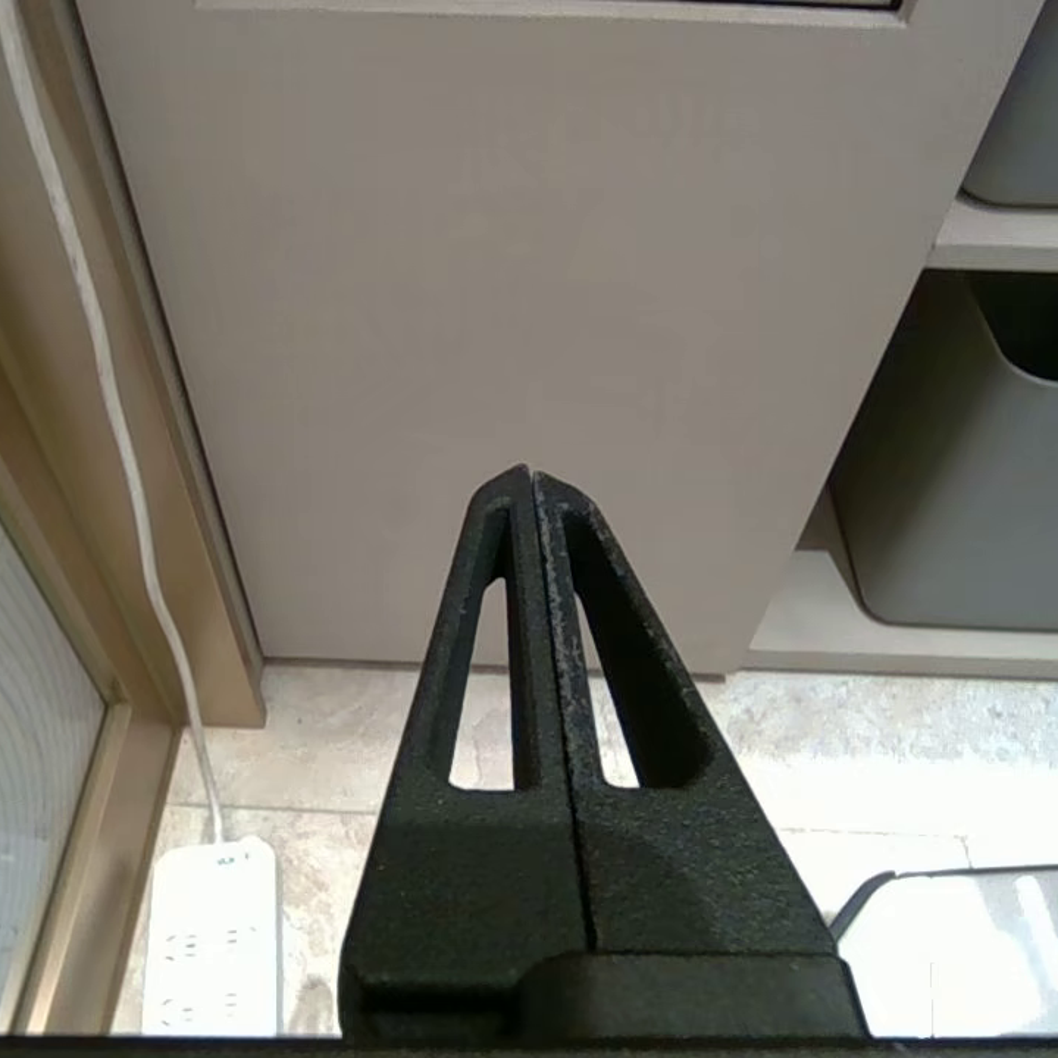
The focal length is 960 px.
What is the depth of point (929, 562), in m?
0.764
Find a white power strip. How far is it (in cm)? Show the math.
Position in the image: (209, 986)
Edges: (149, 937), (279, 937)
Apparent size = 279 - 149 = 130 px
Real size: about 9.6 cm
Distance = focal length * real size / apparent size = 960 * 9.6 / 130 = 70.9 cm
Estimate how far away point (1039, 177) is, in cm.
49.3
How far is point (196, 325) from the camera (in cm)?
56.5
